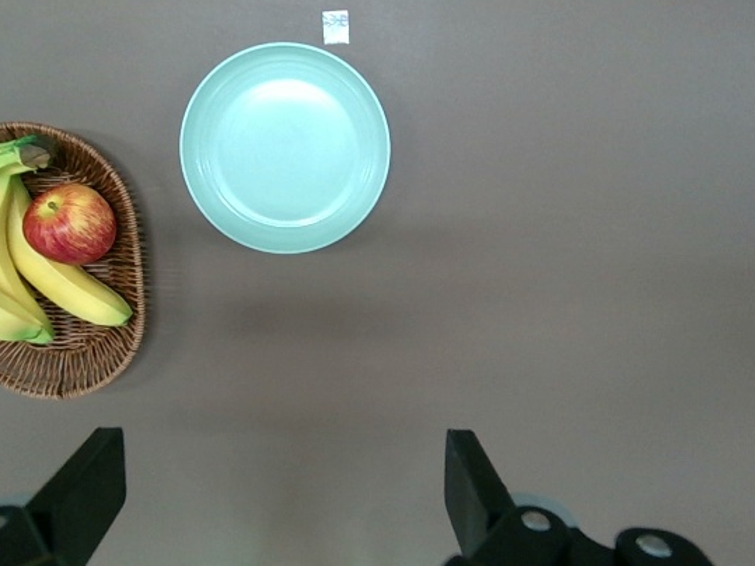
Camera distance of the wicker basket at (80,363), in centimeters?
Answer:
I'd estimate 56.5 centimeters.
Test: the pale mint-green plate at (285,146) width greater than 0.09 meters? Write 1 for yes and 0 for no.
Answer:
1
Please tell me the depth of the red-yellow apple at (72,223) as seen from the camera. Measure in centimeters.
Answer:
Roughly 47.4 centimeters.
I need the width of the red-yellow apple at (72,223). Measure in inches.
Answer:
I'd say 3.1 inches.
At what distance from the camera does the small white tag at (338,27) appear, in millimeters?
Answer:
About 510 millimeters from the camera.
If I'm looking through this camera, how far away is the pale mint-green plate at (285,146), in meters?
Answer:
It's roughly 0.527 meters from the lens.
